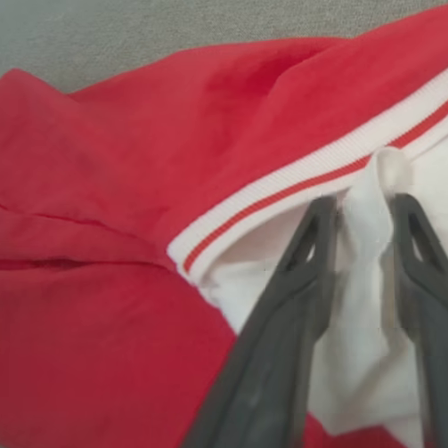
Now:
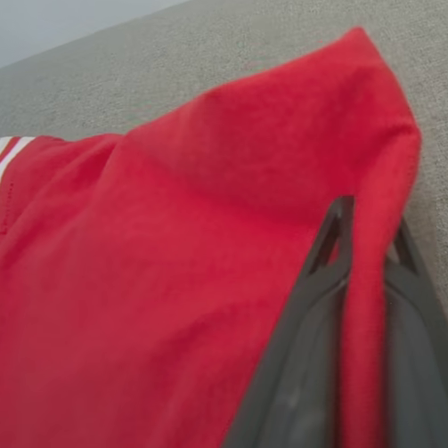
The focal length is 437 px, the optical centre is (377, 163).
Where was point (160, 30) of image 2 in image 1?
out of view
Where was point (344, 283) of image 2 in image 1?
on the gripper
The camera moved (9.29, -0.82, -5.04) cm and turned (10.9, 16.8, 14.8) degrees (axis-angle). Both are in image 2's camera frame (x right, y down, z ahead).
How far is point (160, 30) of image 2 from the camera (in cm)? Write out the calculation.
Match in image 1: out of view, so can't triangulate
Depth ≈ 32.8 cm
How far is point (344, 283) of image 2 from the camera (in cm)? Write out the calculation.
Match in image 1: it moves with the camera, so can't triangulate
Depth ≈ 7.4 cm
